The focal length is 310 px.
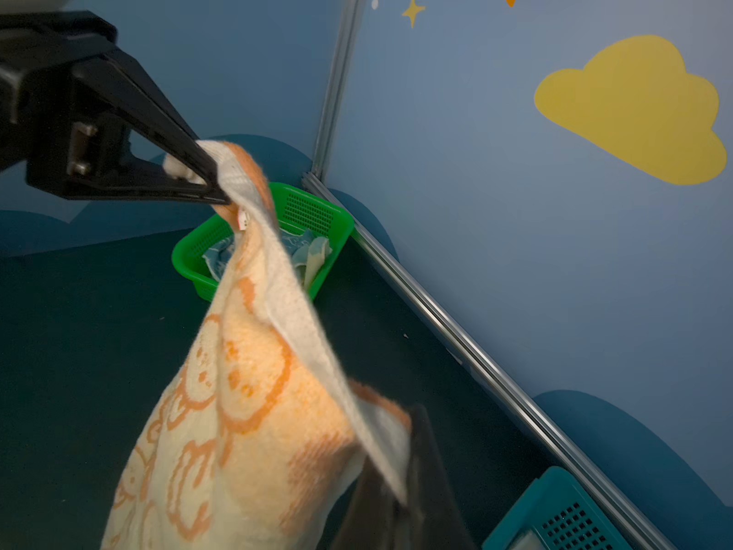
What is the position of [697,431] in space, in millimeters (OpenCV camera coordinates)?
(465, 205, 412)

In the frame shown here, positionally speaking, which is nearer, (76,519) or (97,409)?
(76,519)

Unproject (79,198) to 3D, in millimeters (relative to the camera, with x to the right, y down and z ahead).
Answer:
(-144, -37, 165)

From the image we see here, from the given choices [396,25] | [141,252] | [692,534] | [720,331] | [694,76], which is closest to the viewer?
[694,76]

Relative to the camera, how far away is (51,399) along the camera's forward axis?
0.47 m

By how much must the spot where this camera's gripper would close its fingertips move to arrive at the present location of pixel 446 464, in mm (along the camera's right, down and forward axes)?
(136, 259, 445)

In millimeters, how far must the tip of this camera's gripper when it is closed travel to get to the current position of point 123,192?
179

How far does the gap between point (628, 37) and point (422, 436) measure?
21.12 inches

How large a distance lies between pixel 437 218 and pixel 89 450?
0.66 meters

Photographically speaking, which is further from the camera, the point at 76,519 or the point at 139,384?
the point at 139,384

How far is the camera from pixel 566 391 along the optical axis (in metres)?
0.55

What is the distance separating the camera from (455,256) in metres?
0.66

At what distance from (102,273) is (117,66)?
632 mm

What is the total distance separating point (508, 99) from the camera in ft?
1.61

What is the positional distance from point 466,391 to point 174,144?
65.7cm

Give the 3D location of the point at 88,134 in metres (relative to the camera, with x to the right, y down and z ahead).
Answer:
(-0.129, -0.062, 0.149)

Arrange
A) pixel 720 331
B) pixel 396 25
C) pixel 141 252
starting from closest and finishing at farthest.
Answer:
1. pixel 720 331
2. pixel 396 25
3. pixel 141 252

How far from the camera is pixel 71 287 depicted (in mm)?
597

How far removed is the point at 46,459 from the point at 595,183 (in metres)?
0.81

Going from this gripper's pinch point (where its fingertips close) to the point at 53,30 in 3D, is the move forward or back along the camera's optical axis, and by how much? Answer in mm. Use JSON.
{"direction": "forward", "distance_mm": 50}

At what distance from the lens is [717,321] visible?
0.37 meters

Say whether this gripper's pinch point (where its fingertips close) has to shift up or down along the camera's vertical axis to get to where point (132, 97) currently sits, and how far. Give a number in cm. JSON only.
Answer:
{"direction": "up", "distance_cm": 12.3}

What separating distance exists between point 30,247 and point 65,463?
0.44 m

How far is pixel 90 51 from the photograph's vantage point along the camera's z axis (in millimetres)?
142

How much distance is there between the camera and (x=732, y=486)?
39.8cm

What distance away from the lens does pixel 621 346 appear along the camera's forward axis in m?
0.46

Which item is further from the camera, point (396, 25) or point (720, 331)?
point (396, 25)
